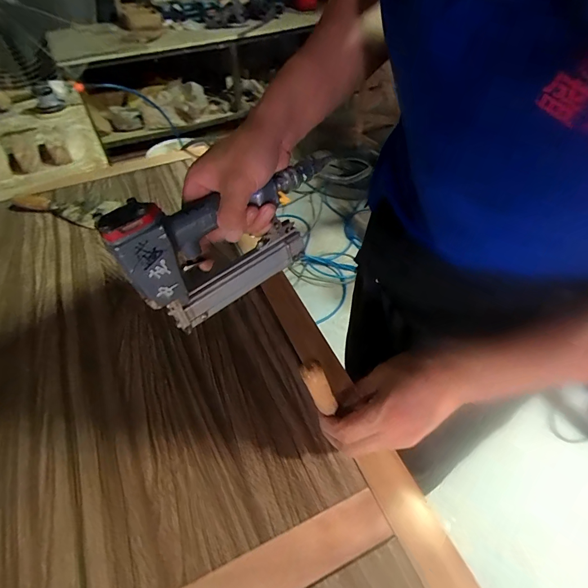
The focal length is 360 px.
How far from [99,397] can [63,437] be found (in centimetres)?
5.7

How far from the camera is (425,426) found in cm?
33.8

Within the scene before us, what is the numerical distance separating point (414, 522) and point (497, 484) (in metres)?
1.057

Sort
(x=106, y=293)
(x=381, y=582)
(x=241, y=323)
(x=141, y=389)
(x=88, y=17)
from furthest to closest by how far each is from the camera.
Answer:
1. (x=88, y=17)
2. (x=106, y=293)
3. (x=241, y=323)
4. (x=141, y=389)
5. (x=381, y=582)

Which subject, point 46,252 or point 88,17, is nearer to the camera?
point 46,252

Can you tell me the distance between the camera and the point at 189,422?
42.7 cm

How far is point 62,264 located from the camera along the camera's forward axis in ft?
1.952

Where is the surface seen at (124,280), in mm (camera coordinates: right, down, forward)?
(-280, -23, 592)

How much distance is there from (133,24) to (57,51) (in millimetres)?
672

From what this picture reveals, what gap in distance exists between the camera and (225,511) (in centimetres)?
36.2

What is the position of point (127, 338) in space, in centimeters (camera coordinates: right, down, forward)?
(-24.0, 6.4, 51.6)

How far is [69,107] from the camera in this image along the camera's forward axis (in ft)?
3.783

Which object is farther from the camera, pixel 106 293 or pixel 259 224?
pixel 106 293

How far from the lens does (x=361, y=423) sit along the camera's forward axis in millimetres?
326

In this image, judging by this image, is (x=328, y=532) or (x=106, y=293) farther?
(x=106, y=293)

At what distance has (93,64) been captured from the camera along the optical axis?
5.363 feet

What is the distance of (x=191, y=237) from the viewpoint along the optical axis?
34.1cm

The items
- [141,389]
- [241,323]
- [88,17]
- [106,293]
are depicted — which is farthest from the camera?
[88,17]

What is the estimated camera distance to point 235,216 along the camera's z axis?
13.20 inches

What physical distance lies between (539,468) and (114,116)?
267.6 centimetres

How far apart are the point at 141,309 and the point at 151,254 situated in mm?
259

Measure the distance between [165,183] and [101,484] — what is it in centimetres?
58.4

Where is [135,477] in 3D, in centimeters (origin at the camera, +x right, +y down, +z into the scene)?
(-16.9, 19.6, 38.2)
